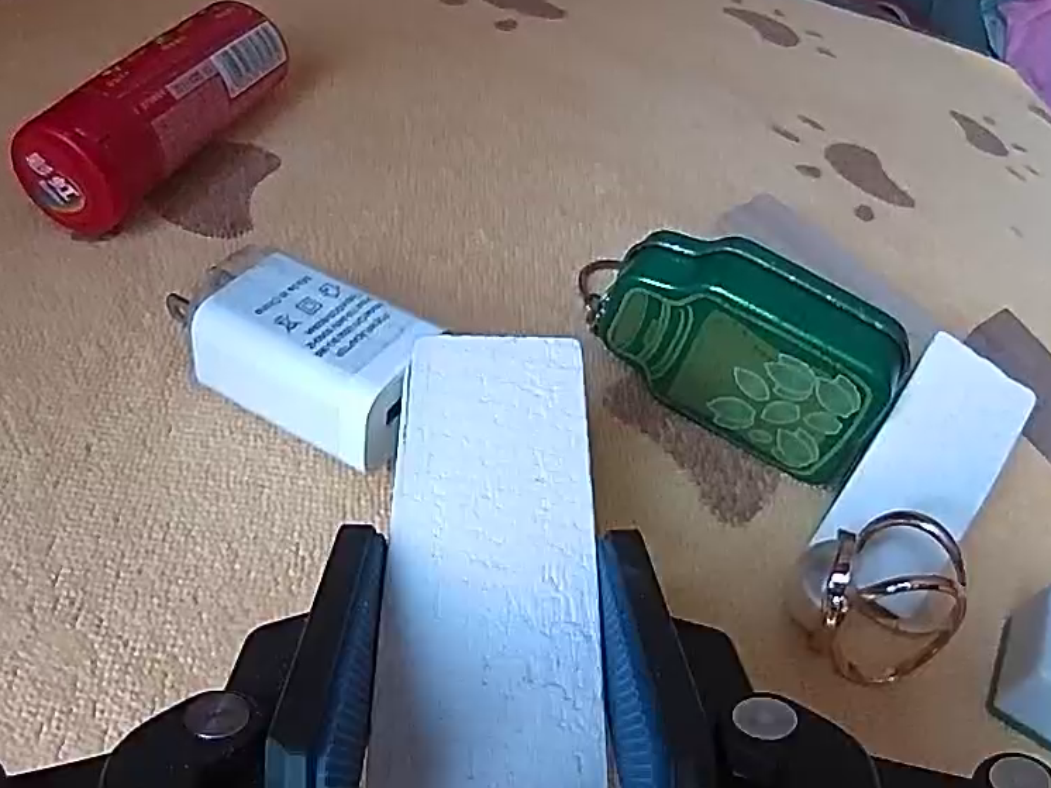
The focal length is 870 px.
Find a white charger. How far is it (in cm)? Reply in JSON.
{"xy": [295, 364], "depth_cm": 15.6}
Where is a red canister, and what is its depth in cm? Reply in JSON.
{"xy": [150, 116], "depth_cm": 19.8}
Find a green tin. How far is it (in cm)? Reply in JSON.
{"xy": [748, 360], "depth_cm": 17.8}
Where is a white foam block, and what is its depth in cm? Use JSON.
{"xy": [493, 570], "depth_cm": 11.8}
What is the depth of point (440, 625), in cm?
11.1
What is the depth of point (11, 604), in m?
0.128
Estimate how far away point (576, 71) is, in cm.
32.2
